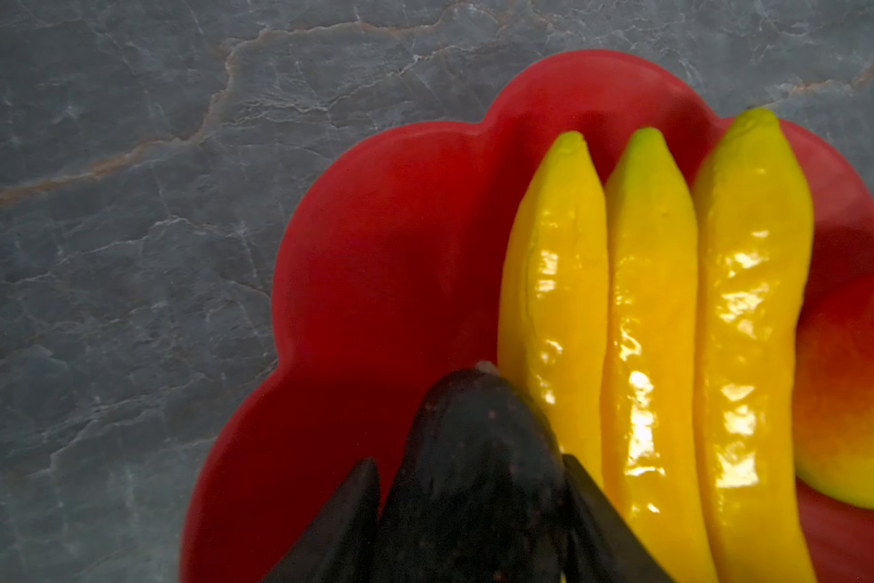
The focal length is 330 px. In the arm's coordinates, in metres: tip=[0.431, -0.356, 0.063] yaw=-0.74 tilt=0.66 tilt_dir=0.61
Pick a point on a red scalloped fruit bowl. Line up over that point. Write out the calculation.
Red scalloped fruit bowl: at (389, 255)
Going straight down, the gripper lands at: (453, 480)
Offset right in the image: about -0.019 m
Offset up in the image: about 0.062 m
Image right, in the arm's axes = (cos(yaw), sin(yaw)) = (cos(-0.74), sin(-0.74)) = (0.738, -0.674)
Image up, in the arm's axes = (-sin(yaw), cos(yaw)) = (0.674, 0.738)
Move = offset right * image right + offset up * image up = -0.019 * (0.738, -0.674) + 0.062 * (0.674, 0.738) = (0.028, 0.059) m
Target = tip + move = (0.431, -0.356) + (0.028, 0.059) = (0.459, -0.297) m
Distance to move = sqrt(0.028^2 + 0.059^2) = 0.065 m
Lined up to begin with (within 0.02 m)? 0.065 >= 0.02, so no
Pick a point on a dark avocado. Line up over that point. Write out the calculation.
Dark avocado: at (481, 447)
Going straight down, the gripper lands at: (453, 480)
Offset right in the image: about 0.002 m
Offset up in the image: about 0.014 m
Image right, in the arm's axes = (cos(yaw), sin(yaw)) = (cos(-0.74), sin(-0.74)) = (0.738, -0.674)
Image up, in the arm's axes = (-sin(yaw), cos(yaw)) = (0.674, 0.738)
Move = offset right * image right + offset up * image up = 0.002 * (0.738, -0.674) + 0.014 * (0.674, 0.738) = (0.011, 0.009) m
Target = tip + move = (0.431, -0.356) + (0.011, 0.009) = (0.442, -0.347) m
Distance to move = sqrt(0.011^2 + 0.009^2) = 0.014 m
Lined up to begin with (within 0.02 m)? 0.014 < 0.02, so yes
